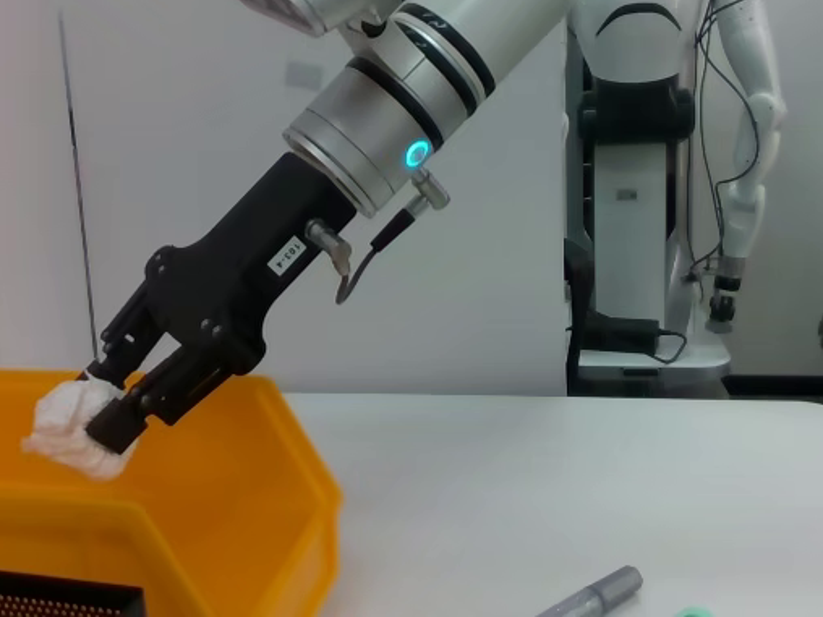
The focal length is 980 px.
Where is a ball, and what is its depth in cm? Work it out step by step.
Pixel: (80, 420)
Edge pixels: (68, 466), (103, 381)
Size in the image = sqrt((103 - 68)**2 + (466 - 381)**2) = 92 px
Real size ~ 4.0 cm
Distance = focal length * real size / size in the image = 980 * 4.0 / 92 = 42.6 cm
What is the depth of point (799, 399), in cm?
280.6
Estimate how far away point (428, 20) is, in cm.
45.5
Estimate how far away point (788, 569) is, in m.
0.516
